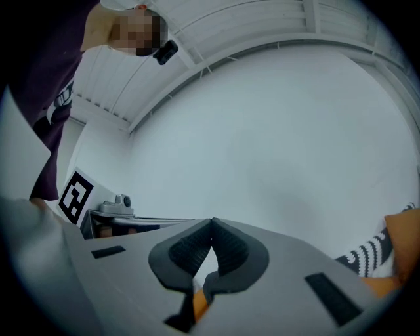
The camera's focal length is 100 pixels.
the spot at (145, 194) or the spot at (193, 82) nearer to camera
The spot at (145, 194).
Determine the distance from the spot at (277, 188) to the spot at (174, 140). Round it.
Around 100 centimeters.
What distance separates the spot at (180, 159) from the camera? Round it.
Around 87 centimeters.
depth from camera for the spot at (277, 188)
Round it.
Around 47 centimeters.
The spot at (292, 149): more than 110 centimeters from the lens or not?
No.
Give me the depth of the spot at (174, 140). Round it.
Around 98 centimeters.
